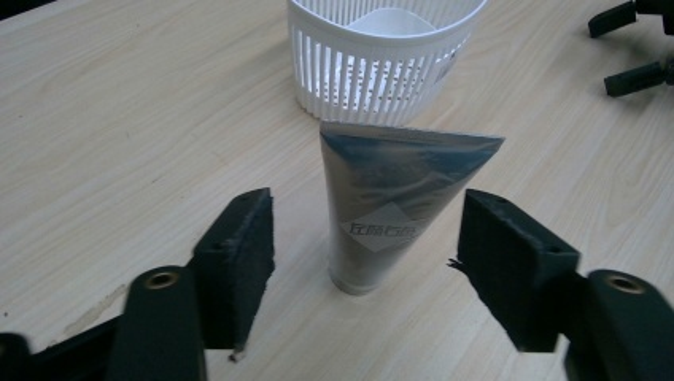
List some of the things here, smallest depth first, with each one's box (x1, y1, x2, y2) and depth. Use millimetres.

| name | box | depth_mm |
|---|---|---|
| gray squeeze tube | [320, 122, 504, 295] | 130 |
| white plastic basket | [288, 0, 488, 125] | 220 |

